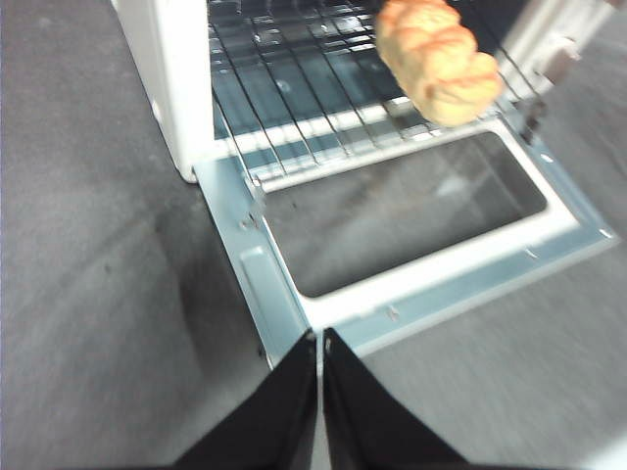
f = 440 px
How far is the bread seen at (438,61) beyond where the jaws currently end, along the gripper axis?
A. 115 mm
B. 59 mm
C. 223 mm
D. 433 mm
C. 223 mm
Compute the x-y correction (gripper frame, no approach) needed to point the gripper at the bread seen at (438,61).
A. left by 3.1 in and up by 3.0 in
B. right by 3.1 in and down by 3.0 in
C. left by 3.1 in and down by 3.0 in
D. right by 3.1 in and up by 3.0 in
D. right by 3.1 in and up by 3.0 in
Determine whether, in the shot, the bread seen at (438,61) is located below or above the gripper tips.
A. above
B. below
A. above
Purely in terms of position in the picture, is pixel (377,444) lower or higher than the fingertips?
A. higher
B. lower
B. lower
